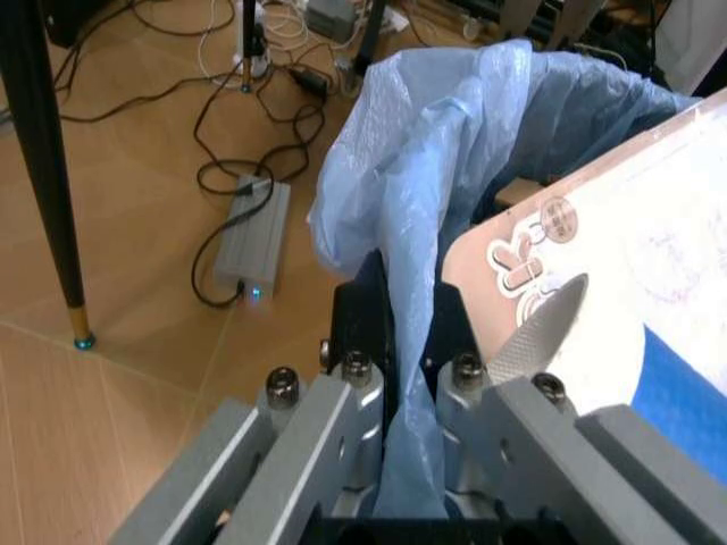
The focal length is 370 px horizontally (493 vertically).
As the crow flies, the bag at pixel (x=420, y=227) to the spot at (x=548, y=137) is 0.09 meters.
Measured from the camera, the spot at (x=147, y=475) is 0.64 meters away.
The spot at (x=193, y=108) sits 1.09 meters from the camera.
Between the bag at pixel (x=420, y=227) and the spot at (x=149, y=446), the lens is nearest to the bag at pixel (x=420, y=227).
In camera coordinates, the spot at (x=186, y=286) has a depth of 0.82 meters.
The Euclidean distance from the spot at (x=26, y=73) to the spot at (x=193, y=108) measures 0.72 meters.
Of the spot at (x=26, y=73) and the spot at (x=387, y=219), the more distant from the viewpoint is the spot at (x=26, y=73).
